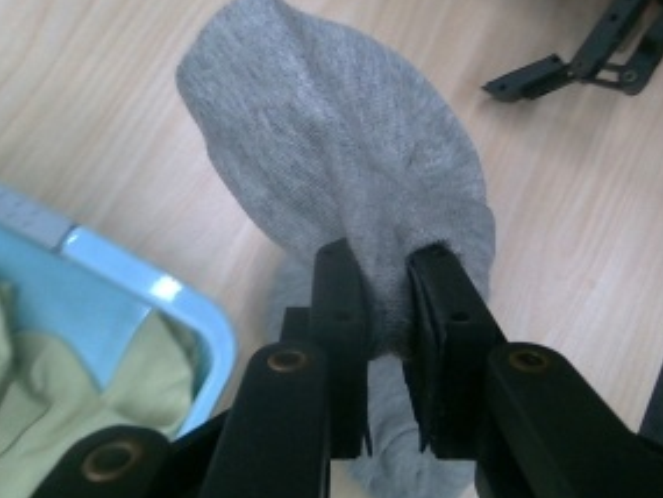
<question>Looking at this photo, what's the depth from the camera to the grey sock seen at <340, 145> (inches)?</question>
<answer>4.4 inches</answer>
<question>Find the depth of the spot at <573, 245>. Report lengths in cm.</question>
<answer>27.3 centimetres</answer>
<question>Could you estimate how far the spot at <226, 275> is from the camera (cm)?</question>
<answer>24.7 centimetres</answer>
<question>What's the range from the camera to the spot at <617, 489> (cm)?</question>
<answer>4.9 centimetres</answer>
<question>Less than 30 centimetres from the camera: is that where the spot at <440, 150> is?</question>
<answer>Yes</answer>
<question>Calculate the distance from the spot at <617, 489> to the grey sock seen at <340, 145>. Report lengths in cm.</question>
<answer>8.3 centimetres</answer>
